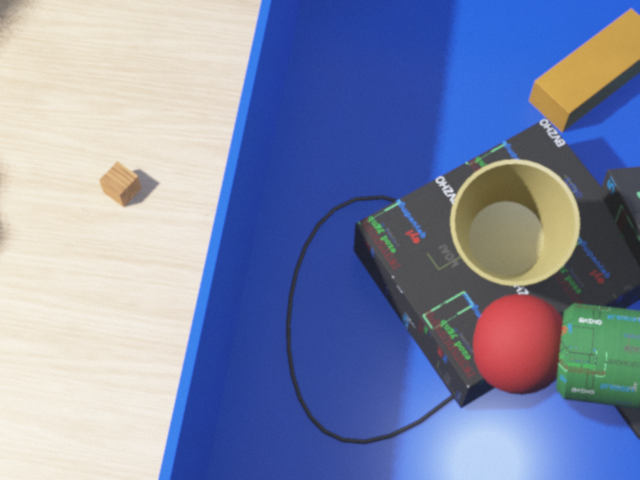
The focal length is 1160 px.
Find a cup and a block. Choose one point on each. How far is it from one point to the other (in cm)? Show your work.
Cup: at (515, 222), depth ≈ 90.3 cm
Block: at (120, 184), depth ≈ 98.0 cm
Gap across the image ≈ 32.1 cm
Depth gap = 98.0 − 90.3 = 7.7 cm
Distance = √(gap across the image² + depth gap²) = √(32.1² + 7.7²) = 33.0 cm
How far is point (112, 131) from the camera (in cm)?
102.8
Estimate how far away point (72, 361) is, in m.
0.939
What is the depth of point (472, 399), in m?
0.909
